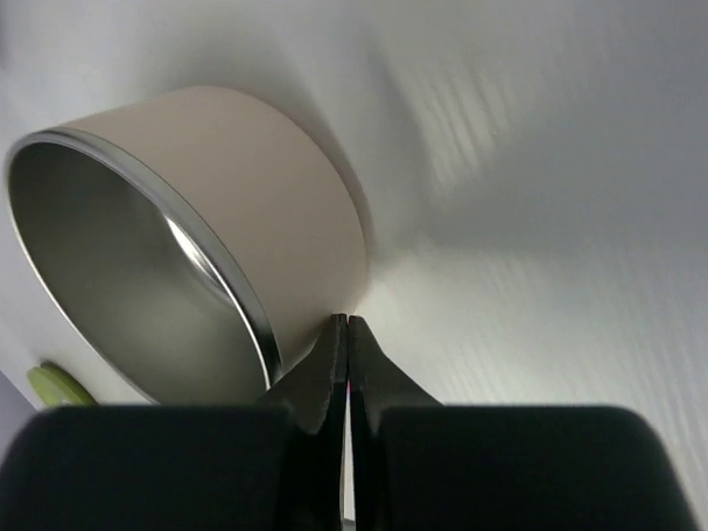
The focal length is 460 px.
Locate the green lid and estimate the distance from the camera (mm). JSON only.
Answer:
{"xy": [57, 386], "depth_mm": 482}

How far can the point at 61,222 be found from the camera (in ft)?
0.544

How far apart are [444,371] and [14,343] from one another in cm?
55.7

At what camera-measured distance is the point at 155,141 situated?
0.387ft

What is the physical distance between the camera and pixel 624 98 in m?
0.105

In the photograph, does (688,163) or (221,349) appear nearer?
(688,163)

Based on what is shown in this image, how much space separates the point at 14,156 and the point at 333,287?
102mm

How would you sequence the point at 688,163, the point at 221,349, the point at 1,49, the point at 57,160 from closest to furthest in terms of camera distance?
1. the point at 688,163
2. the point at 57,160
3. the point at 221,349
4. the point at 1,49

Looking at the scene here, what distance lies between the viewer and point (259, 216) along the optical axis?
0.123m

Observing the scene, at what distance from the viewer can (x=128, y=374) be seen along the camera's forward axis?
18.4cm

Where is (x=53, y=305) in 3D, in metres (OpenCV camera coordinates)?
(-0.256, 0.034, 0.384)

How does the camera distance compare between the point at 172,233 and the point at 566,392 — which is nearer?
the point at 566,392

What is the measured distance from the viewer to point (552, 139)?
0.117m

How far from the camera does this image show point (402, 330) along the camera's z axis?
0.603ft

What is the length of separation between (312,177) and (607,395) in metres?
0.120

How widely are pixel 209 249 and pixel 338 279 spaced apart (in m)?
0.049

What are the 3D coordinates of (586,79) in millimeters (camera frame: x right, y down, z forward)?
(55, -44, 106)

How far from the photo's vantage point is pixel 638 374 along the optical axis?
0.140 meters
